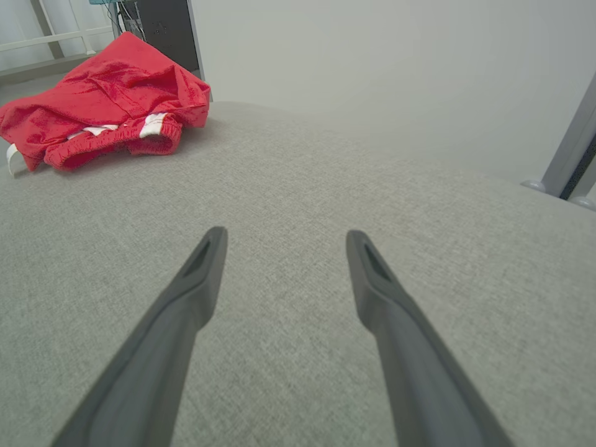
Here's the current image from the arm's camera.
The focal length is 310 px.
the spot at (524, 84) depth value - 45.6 cm.
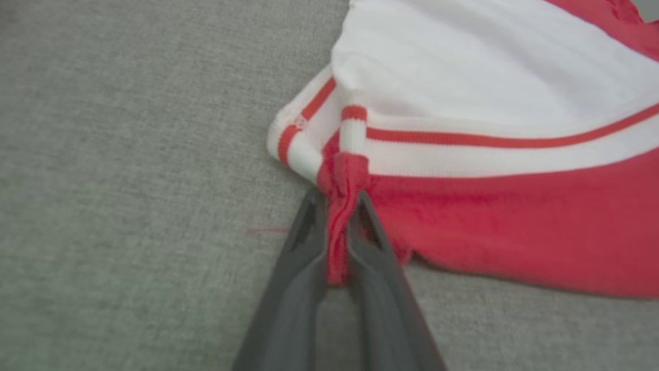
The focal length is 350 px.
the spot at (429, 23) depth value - 14.8 cm.
